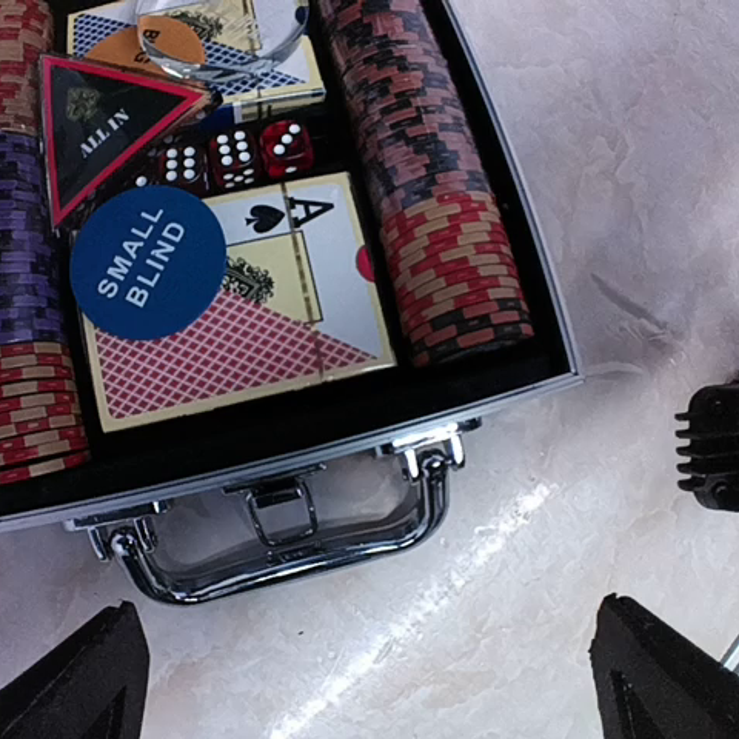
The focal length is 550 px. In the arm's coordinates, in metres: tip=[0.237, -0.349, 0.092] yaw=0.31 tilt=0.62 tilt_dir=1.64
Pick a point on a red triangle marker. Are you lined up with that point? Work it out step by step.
Red triangle marker: at (103, 111)
Where the gripper would land if lowered straight down: (326, 560)
Offset right in the picture ≈ -0.072 m
Offset up in the picture ≈ 0.137 m
Picture right, in the arm's axes = (cos(yaw), sin(yaw)) = (cos(0.31), sin(0.31)) = (0.952, 0.305)
Picture up, in the arm's axes = (-sin(yaw), cos(yaw)) = (-0.305, 0.952)
Move = offset right × picture right + offset up × picture up = -0.072 × (0.952, 0.305) + 0.137 × (-0.305, 0.952) = (-0.110, 0.108) m
Target = tip + move = (0.237, -0.349) + (-0.110, 0.108) = (0.127, -0.241) m
Length of the move = √((-0.110)² + 0.108²) = 0.154 m
Lined up (within 0.02 m)? 0.154 ≥ 0.02, so no
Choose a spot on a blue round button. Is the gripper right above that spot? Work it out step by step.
Blue round button: at (148, 257)
Where the gripper would land if lowered straight down: (326, 560)
Offset right in the picture ≈ -0.054 m
Offset up in the picture ≈ 0.092 m
Picture right, in the arm's axes = (cos(yaw), sin(yaw)) = (cos(0.31), sin(0.31)) = (0.952, 0.305)
Picture up, in the arm's axes = (-sin(yaw), cos(yaw)) = (-0.305, 0.952)
Move = offset right × picture right + offset up × picture up = -0.054 × (0.952, 0.305) + 0.092 × (-0.305, 0.952) = (-0.079, 0.071) m
Target = tip + move = (0.237, -0.349) + (-0.079, 0.071) = (0.158, -0.278) m
Length of the move = √((-0.079)² + 0.071²) = 0.106 m
Lined up (within 0.02 m)? 0.106 ≥ 0.02, so no
